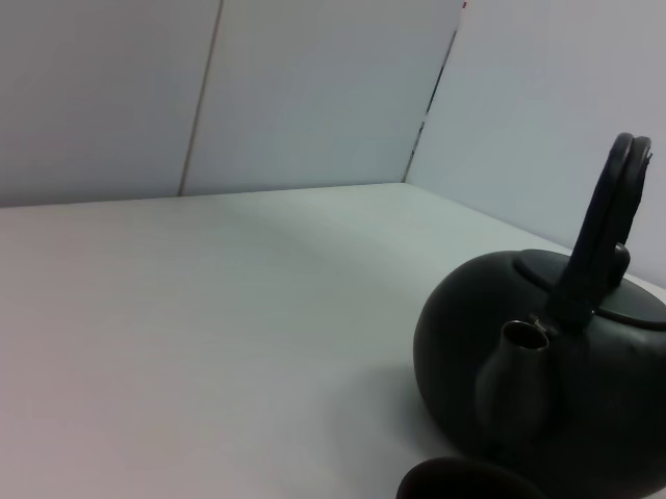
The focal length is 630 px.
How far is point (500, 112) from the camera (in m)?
0.78
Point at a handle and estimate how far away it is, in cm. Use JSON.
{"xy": [597, 265], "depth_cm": 24.9}
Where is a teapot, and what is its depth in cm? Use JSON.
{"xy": [539, 347], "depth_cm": 21.0}
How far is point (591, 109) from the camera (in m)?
0.72
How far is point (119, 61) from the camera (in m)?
0.43
